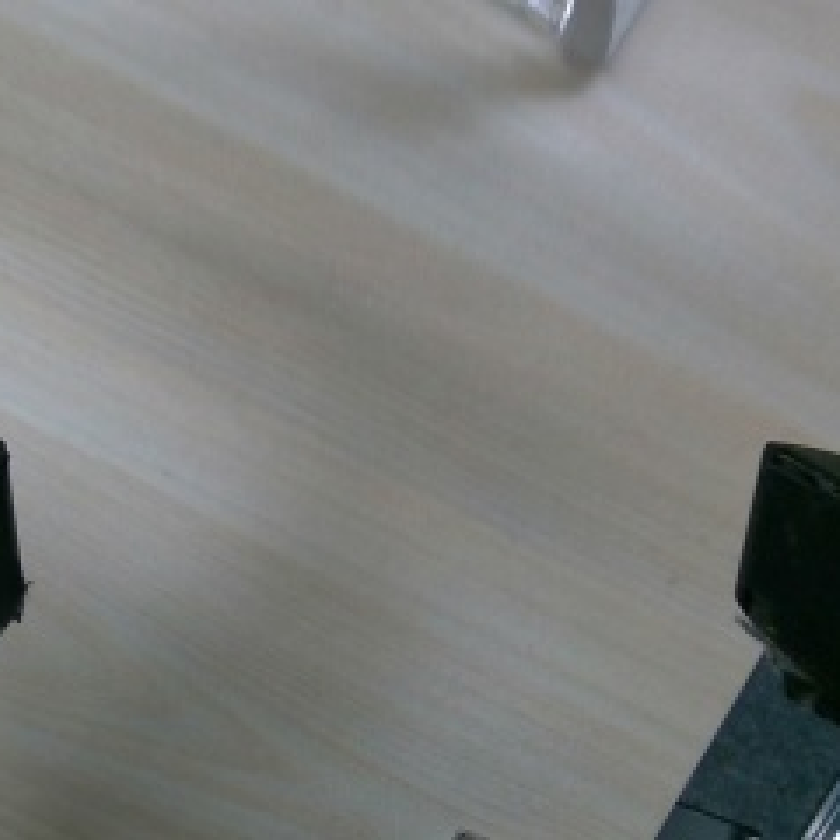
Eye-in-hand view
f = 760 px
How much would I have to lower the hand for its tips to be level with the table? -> The drop is 2.6 inches.
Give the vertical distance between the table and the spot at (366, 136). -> It's 0.0 inches up.
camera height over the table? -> The camera is at 7.0 inches.
